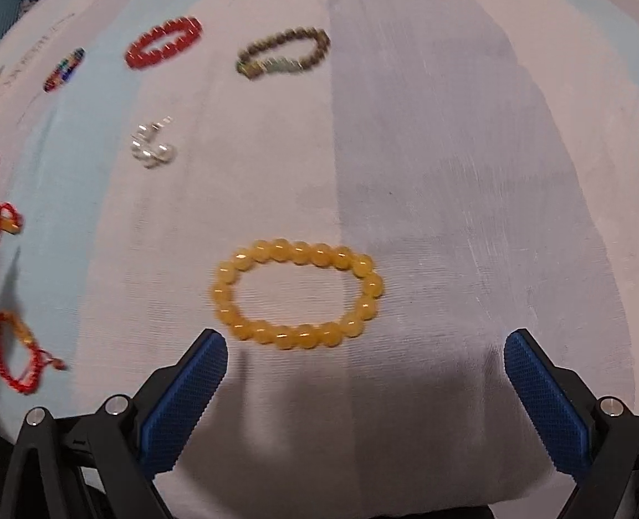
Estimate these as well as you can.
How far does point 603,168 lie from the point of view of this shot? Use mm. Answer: 156 mm.
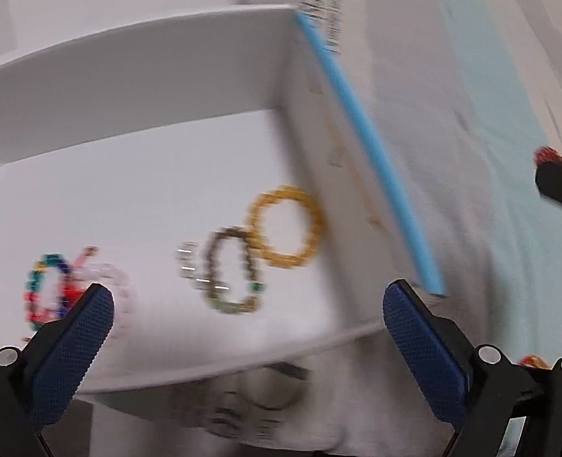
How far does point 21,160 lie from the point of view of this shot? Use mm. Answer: 269 mm.
